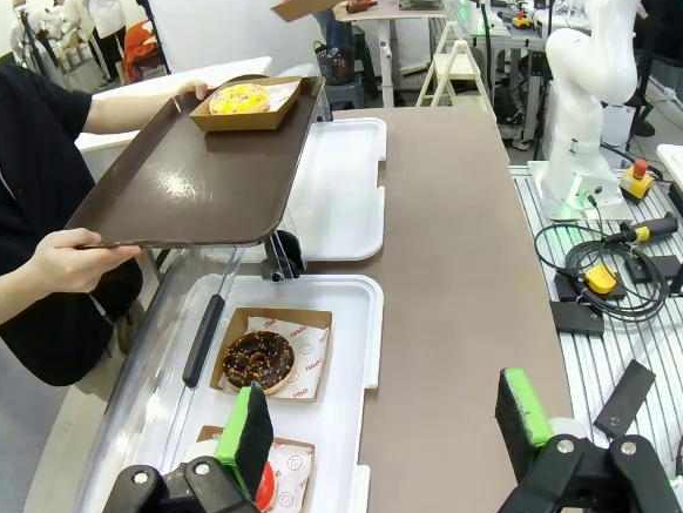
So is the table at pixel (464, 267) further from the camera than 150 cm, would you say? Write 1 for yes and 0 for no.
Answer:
0
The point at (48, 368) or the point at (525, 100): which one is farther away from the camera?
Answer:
the point at (525, 100)
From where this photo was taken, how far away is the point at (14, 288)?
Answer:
about 39.8 cm
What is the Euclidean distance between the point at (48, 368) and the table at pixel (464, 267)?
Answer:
about 77.8 cm
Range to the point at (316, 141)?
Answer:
about 94.6 cm
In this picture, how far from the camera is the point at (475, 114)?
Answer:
about 98.8 cm
